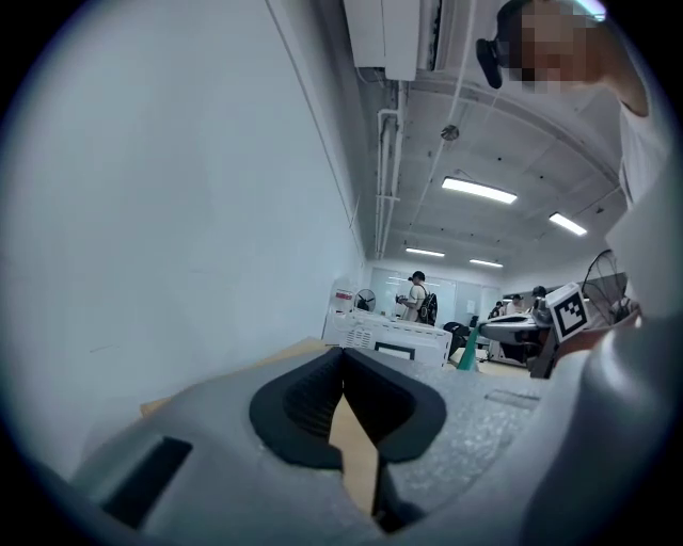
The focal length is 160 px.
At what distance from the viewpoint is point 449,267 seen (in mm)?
4728

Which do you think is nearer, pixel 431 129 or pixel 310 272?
pixel 310 272

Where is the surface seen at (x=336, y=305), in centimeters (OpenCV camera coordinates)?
(-5.2, 44.2, 194.1)

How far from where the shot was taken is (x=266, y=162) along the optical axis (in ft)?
1.934

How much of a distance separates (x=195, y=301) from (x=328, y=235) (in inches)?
50.18

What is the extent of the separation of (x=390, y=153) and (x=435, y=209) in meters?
2.804

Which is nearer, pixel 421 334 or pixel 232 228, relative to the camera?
pixel 232 228

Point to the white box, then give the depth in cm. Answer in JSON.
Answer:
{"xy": [390, 336], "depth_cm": 60.2}

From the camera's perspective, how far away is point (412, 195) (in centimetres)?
349.1

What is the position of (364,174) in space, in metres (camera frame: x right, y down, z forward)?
(0.441, -1.794, 2.760)

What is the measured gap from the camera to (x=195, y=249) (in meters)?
0.389

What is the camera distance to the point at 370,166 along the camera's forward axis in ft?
8.780

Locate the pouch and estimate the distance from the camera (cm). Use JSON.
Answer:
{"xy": [469, 353], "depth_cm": 23.1}

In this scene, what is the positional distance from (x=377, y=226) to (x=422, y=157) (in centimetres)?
166.8

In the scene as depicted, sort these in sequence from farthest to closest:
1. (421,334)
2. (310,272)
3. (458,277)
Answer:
(458,277)
(310,272)
(421,334)

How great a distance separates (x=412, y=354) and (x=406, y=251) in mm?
4998

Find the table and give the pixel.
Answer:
[358, 460]

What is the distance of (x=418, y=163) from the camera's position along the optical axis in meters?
2.527

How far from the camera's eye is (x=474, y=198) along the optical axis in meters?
2.864

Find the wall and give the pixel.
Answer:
(161, 214)

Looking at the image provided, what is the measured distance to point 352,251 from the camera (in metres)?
2.983
